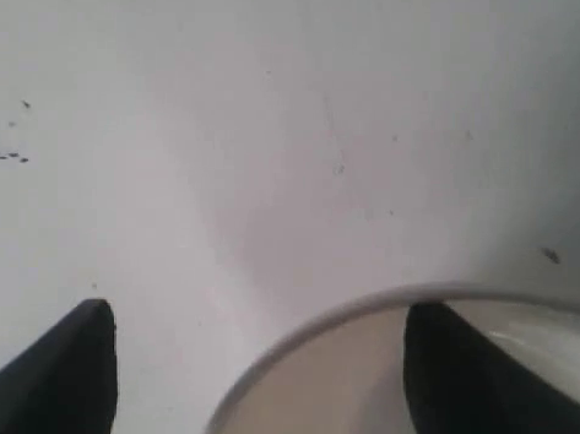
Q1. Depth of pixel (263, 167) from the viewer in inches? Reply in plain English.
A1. It's about 6.4 in away.

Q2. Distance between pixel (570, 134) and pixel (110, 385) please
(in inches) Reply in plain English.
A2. The distance is about 4.7 in.

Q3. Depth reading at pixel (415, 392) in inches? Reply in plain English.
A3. The camera is 4.5 in from pixel (415, 392).

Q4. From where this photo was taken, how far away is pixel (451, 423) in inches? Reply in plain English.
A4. Pixel (451, 423) sits about 3.9 in away.

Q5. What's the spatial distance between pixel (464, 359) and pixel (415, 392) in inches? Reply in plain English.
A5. It comes to 0.9 in.

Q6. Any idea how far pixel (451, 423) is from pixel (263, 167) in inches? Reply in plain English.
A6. It comes to 3.3 in.

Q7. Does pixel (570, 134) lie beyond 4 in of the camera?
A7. Yes.

